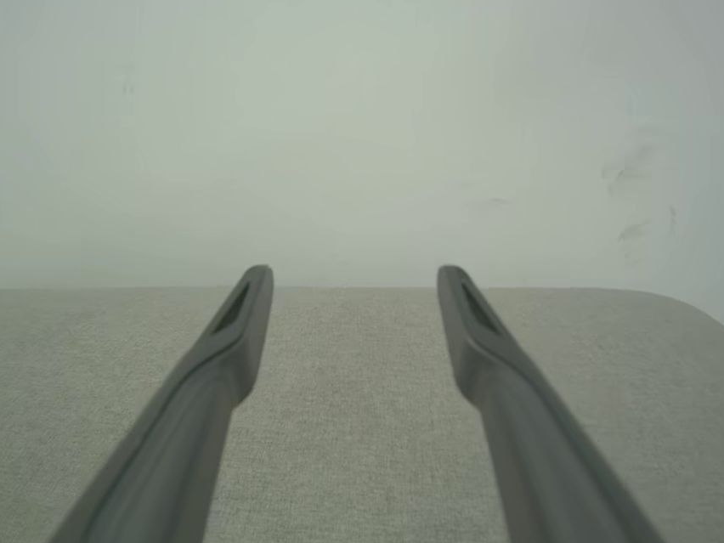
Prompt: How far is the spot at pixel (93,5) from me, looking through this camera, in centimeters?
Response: 55.4

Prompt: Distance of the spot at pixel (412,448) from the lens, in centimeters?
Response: 28.2

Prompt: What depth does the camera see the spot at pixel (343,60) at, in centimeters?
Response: 56.2

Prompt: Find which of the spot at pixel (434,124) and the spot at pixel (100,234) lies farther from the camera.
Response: spot at pixel (100,234)

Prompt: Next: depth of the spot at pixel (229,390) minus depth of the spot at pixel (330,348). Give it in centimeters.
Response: -30.5

